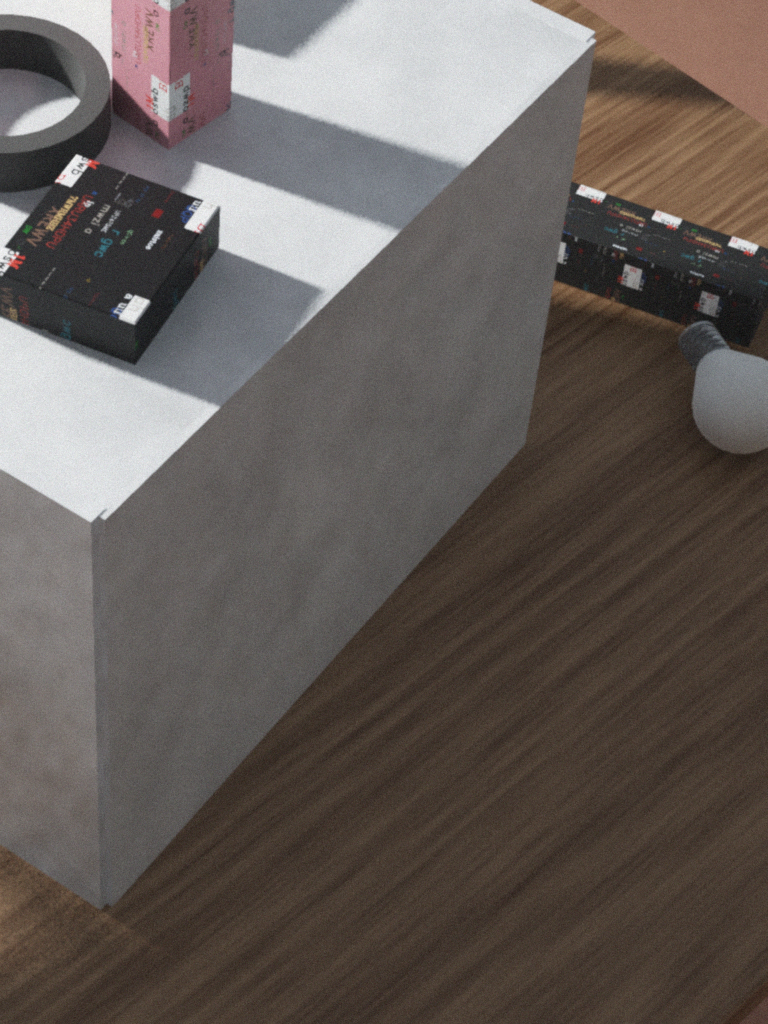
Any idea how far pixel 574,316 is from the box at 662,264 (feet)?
0.2 feet
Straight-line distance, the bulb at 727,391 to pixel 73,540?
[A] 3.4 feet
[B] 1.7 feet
[B]
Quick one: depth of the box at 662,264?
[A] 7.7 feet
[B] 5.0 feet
[B]
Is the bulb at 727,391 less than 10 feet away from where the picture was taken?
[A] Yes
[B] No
[A]
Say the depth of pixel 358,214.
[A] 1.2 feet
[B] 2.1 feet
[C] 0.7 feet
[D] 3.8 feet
[D]
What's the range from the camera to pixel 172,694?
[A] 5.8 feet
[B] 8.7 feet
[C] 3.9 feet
[C]
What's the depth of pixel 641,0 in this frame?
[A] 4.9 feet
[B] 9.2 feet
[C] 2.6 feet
[B]
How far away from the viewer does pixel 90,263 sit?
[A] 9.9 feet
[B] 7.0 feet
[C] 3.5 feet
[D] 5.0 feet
[C]
